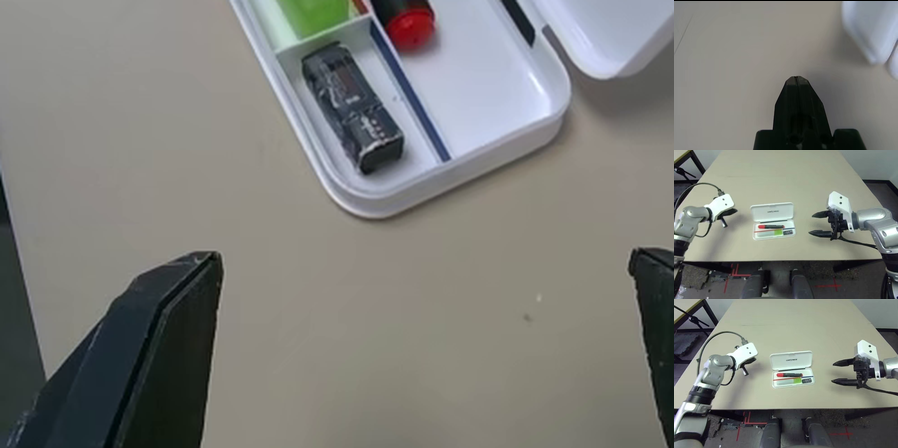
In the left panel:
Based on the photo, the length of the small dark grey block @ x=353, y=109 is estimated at 1.8 inches.
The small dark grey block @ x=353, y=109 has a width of 0.7 inches.
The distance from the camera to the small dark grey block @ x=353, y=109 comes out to 9.2 inches.
